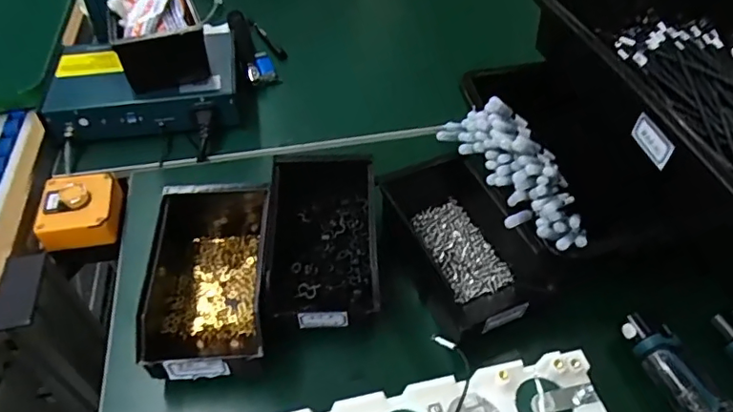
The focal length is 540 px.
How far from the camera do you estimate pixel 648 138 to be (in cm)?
50.3

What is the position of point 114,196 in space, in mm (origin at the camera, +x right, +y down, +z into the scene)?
(-272, -10, 580)

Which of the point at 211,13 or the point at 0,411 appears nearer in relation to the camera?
the point at 0,411

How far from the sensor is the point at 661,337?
452 millimetres

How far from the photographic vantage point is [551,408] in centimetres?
30.9

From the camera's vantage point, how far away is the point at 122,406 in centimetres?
45.0

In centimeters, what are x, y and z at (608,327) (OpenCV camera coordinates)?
(21.9, 11.0, 48.6)

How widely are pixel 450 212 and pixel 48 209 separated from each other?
41.7 centimetres

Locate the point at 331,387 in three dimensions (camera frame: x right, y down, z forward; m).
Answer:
(-0.031, 0.159, 0.471)

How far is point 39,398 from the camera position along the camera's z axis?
0.562 metres

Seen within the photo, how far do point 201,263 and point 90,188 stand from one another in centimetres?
15.1

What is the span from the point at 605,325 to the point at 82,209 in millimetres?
525

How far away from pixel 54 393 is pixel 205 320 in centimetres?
21.2

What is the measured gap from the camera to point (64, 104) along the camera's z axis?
2.090ft

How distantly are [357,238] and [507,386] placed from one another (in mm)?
265

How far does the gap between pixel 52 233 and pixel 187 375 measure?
225 millimetres

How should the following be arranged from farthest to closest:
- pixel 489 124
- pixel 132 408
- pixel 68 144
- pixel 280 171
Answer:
pixel 68 144, pixel 280 171, pixel 489 124, pixel 132 408

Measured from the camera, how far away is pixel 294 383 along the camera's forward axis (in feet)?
1.532

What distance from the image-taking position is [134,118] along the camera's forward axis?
65.9 centimetres

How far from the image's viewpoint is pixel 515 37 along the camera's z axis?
1.059 m

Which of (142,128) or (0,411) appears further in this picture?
(142,128)

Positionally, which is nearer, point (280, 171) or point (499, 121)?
point (499, 121)

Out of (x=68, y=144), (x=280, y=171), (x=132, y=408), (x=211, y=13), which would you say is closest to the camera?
(x=132, y=408)
